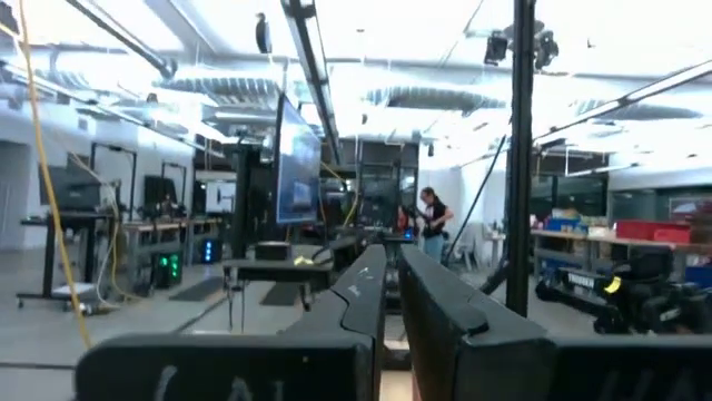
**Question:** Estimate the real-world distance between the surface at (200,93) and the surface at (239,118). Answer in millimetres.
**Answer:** About 737 millimetres.

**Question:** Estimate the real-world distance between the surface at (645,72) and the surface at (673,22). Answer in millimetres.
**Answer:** About 896 millimetres.

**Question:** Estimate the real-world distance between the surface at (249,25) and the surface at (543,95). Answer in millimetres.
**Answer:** About 3550 millimetres.

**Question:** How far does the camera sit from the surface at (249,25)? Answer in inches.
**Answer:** About 152 inches.

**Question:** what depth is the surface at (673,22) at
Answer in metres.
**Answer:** About 3.37 metres.

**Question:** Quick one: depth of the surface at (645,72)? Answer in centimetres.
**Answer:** About 416 centimetres.

